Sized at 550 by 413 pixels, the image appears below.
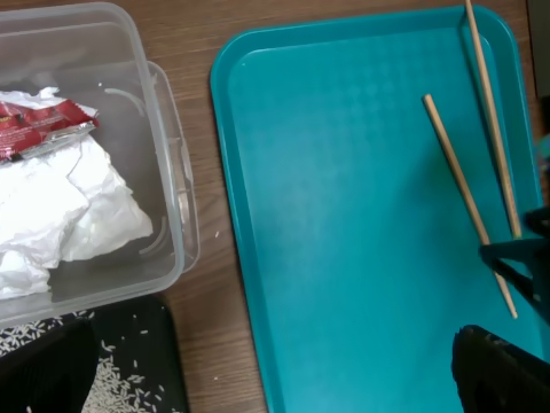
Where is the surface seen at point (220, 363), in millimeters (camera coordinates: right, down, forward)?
(-50, 143, 340)

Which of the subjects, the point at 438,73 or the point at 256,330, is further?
the point at 438,73

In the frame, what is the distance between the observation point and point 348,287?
0.353 meters

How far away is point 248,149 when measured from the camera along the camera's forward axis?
344mm

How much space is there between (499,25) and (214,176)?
1.033ft

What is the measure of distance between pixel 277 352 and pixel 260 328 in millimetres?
30

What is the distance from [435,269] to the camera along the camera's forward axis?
36.4cm

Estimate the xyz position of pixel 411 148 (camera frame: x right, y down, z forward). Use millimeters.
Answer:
(134, -57, 363)

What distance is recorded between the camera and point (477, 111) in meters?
0.372

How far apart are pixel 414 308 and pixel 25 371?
35.1cm

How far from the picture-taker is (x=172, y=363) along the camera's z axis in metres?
0.329

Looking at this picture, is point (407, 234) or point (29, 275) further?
point (407, 234)

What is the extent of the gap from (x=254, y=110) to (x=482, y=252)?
0.231 metres

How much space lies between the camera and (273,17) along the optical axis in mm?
350

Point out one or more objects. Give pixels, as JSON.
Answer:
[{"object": "clear plastic rectangular tub", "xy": [175, 155]}]

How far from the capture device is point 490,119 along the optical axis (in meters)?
0.365

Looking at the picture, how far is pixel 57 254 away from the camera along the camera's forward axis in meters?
0.292

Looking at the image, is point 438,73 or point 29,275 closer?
point 29,275
